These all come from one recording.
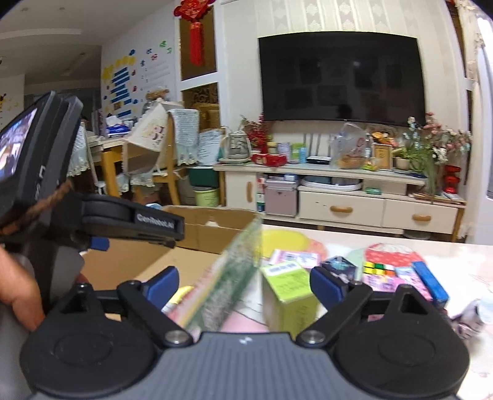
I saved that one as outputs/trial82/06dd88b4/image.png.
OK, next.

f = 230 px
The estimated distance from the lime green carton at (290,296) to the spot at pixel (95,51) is 12.0 ft.
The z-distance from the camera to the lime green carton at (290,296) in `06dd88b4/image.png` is 0.7 ft.
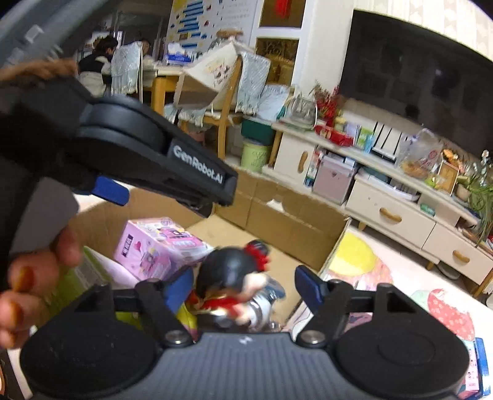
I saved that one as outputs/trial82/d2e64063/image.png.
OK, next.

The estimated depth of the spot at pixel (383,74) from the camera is 3.3 ft.
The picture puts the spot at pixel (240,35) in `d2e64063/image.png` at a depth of 4.8 ft.
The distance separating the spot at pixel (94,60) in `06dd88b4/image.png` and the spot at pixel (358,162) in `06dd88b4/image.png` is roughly 11.9 ft.
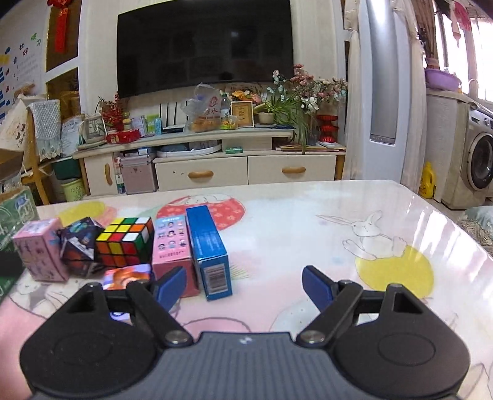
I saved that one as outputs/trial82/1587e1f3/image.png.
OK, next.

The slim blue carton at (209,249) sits 0.6 ft from the camera.
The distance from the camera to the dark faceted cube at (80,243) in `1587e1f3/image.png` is 0.6 ft.
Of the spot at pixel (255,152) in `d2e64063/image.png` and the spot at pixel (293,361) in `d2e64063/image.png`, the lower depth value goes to the spot at pixel (293,361) in `d2e64063/image.png`.
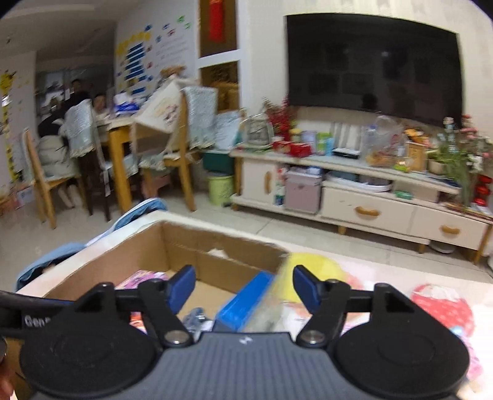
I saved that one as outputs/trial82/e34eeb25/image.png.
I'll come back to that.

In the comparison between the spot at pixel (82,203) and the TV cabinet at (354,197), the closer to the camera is the TV cabinet at (354,197).
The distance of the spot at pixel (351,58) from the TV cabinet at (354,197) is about 2.8 ft.
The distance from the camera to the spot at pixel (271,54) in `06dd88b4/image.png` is 4.4 ft.
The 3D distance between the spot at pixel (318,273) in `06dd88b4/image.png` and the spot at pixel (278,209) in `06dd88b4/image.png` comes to 4.4 ft.
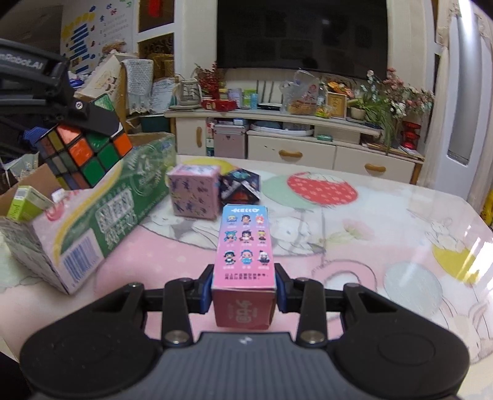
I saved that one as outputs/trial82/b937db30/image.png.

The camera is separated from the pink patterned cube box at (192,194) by 1.0 ft.
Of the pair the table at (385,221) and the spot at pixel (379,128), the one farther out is the spot at pixel (379,128).
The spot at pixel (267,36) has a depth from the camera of 3.9 ft.
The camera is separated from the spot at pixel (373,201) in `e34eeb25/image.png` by 3.5 ft.
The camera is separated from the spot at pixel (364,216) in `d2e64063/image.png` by 3.8 ft.
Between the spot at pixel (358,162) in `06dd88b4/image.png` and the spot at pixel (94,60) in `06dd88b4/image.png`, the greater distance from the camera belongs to the spot at pixel (94,60) in `06dd88b4/image.png`.
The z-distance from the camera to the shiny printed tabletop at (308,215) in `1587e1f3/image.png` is 1.1 ft.
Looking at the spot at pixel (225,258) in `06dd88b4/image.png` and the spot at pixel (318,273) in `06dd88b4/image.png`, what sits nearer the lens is the spot at pixel (318,273) in `06dd88b4/image.png`.
